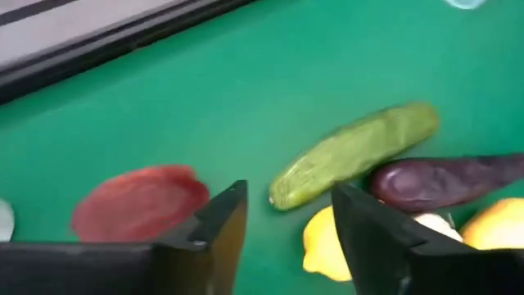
end effector tip to the cucumber at (352,152) distance: 10.8 centimeters
